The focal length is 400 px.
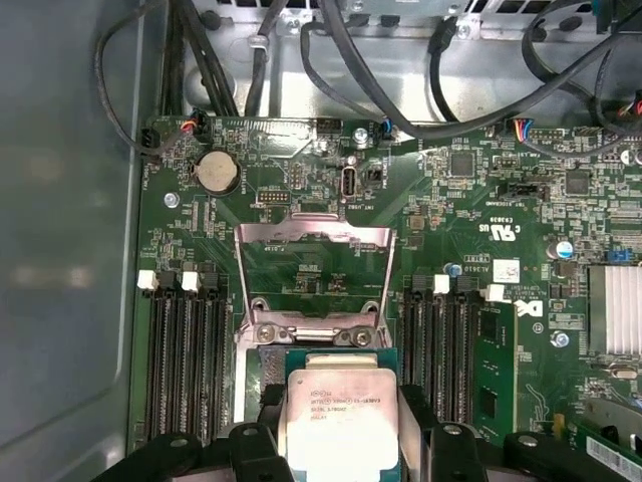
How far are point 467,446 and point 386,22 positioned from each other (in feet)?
0.676

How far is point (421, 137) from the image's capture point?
188 mm

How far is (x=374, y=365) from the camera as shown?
155 mm

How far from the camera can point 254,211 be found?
0.200 m

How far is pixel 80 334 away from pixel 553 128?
0.787ft

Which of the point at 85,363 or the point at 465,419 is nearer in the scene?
the point at 85,363

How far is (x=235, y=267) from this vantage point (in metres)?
0.198

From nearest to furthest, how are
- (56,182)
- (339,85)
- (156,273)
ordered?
(56,182) → (156,273) → (339,85)

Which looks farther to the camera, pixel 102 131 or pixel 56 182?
pixel 102 131

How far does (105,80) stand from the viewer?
0.557 ft

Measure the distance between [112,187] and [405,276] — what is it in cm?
14.4

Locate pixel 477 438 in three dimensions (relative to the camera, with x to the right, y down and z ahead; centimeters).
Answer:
(4.4, 5.3, 10.9)

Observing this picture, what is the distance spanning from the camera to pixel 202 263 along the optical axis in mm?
198

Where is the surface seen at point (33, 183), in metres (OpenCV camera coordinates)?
(-0.092, -0.020, 0.128)

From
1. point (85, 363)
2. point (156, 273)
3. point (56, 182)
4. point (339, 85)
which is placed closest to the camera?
point (56, 182)

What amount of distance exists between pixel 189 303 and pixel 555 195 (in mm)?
190

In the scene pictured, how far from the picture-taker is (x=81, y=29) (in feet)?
0.498

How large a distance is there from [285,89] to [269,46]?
2.6 cm

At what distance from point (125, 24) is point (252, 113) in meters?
0.070

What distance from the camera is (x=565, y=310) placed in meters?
0.195

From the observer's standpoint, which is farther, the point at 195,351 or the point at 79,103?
the point at 195,351

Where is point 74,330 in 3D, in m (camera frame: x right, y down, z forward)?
(-0.096, 0.034, 0.155)

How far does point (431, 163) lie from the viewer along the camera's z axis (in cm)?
20.0
